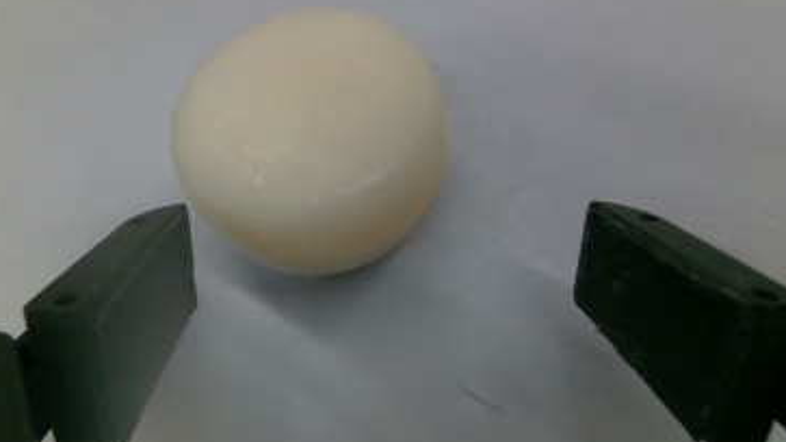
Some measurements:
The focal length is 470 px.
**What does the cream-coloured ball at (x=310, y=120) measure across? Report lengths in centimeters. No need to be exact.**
6 cm

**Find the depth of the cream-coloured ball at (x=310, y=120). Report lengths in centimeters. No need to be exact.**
11 cm

